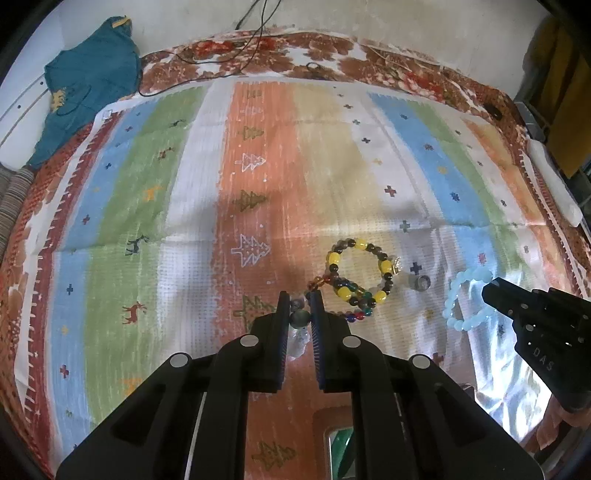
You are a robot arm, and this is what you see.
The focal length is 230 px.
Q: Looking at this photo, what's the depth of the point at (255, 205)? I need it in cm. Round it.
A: 27
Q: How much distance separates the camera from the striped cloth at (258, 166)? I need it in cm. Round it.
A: 30
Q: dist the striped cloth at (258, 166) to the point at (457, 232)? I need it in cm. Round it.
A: 30
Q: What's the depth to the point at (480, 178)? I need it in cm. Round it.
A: 36
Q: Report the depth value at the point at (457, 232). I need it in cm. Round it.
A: 28
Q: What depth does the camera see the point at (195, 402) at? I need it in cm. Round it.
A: 5
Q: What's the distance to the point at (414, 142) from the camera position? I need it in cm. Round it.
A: 37
